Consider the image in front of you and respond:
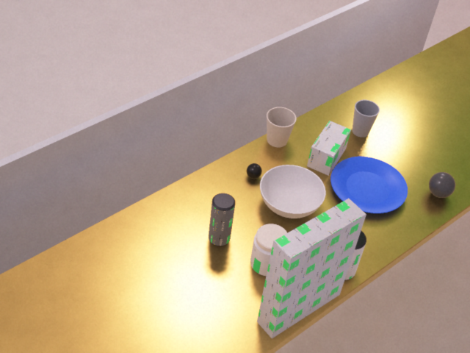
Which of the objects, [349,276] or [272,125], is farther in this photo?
[272,125]

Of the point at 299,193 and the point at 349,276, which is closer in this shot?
the point at 349,276

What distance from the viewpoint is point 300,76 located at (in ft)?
7.906

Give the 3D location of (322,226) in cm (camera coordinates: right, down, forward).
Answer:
(17.0, 9.7, 149.9)

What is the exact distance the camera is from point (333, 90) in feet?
8.559

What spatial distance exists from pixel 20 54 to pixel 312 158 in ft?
5.864

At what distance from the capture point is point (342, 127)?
2020mm

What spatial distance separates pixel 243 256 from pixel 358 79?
1112mm

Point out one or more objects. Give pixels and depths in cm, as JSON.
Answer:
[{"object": "cup", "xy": [364, 117], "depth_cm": 204.4}, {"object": "box", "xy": [309, 267], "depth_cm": 151.9}]

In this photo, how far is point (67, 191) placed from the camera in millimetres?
1986

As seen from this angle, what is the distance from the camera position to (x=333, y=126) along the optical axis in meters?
2.018

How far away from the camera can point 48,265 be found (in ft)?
5.622

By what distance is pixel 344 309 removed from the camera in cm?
253.2

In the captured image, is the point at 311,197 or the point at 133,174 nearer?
the point at 311,197

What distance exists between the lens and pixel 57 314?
162.9 centimetres

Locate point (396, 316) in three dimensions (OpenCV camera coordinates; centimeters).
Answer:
(53.4, 46.3, 253.3)

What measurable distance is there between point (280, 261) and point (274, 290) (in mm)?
95

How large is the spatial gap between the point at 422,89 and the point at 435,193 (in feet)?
1.489
